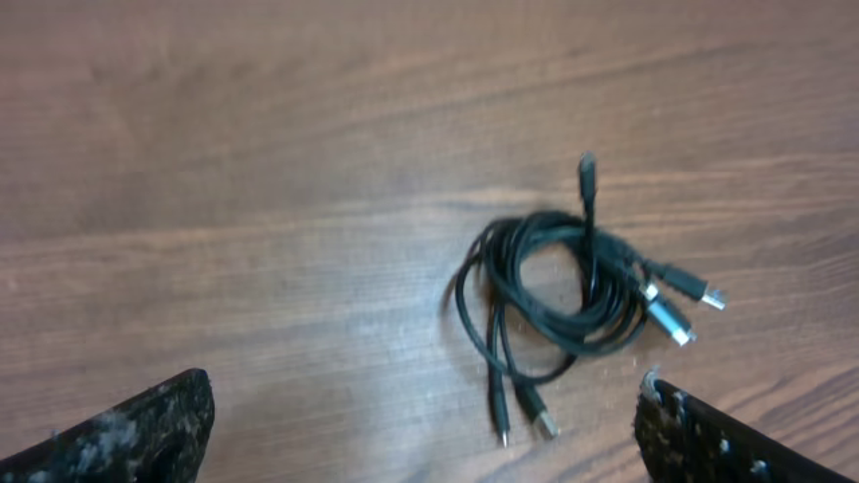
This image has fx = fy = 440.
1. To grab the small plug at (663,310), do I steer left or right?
right
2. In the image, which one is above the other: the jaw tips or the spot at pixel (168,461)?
the jaw tips
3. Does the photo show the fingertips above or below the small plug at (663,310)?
below
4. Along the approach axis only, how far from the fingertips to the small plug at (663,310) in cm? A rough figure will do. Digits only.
15
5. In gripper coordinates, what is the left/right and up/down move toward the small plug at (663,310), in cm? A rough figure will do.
14 right; 8 down
